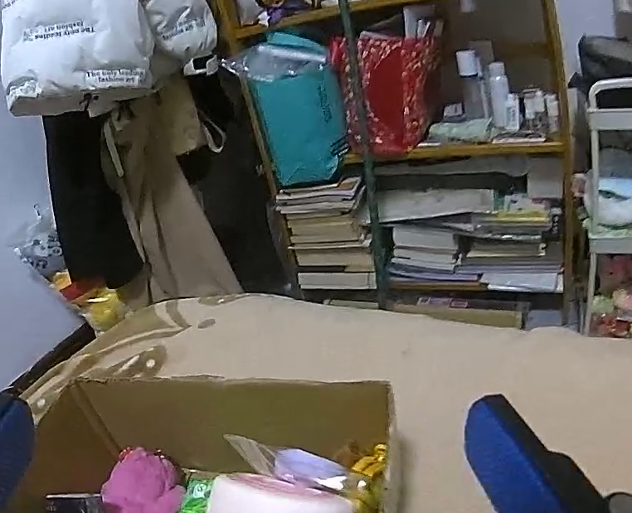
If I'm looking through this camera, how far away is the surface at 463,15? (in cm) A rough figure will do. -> Roughly 111 cm from the viewpoint.
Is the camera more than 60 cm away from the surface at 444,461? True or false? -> false
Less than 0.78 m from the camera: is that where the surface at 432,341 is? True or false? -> true
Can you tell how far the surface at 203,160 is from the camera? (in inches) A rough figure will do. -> Depth: 49 in.
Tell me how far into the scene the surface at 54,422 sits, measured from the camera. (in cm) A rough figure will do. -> It's roughly 33 cm from the lens.
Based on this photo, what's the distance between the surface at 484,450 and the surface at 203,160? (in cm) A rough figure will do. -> Somewhere around 121 cm.
